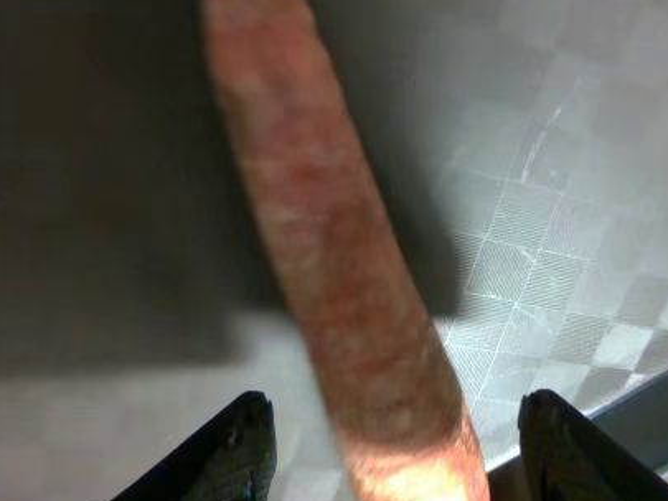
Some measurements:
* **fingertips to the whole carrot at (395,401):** 1.0 centimeters
